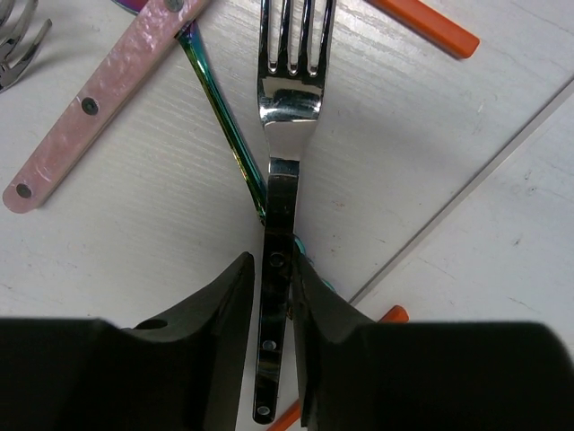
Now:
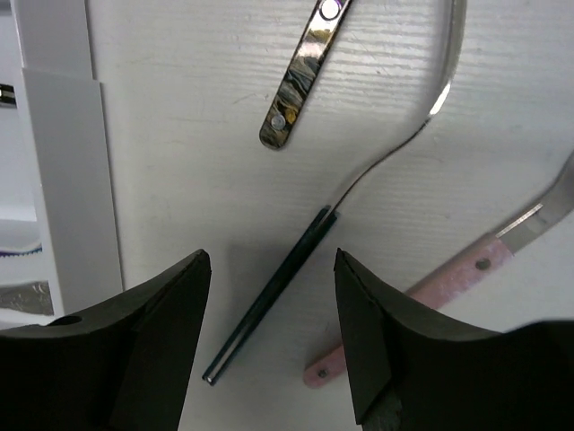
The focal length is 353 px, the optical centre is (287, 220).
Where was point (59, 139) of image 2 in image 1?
out of view
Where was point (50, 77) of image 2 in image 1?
out of view
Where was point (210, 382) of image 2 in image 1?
out of view
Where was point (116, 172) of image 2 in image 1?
out of view
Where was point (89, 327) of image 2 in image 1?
on the gripper
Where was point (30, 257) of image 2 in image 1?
out of view
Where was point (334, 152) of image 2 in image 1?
out of view
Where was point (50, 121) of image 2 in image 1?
out of view
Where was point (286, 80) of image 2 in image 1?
out of view
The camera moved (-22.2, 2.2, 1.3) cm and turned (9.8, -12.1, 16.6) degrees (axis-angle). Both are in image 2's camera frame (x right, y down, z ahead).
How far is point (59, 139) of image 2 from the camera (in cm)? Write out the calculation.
Match in image 1: out of view, so can't triangulate
Depth ≈ 13.7 cm
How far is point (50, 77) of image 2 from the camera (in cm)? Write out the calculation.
Match in image 1: out of view, so can't triangulate
Depth ≈ 13.2 cm
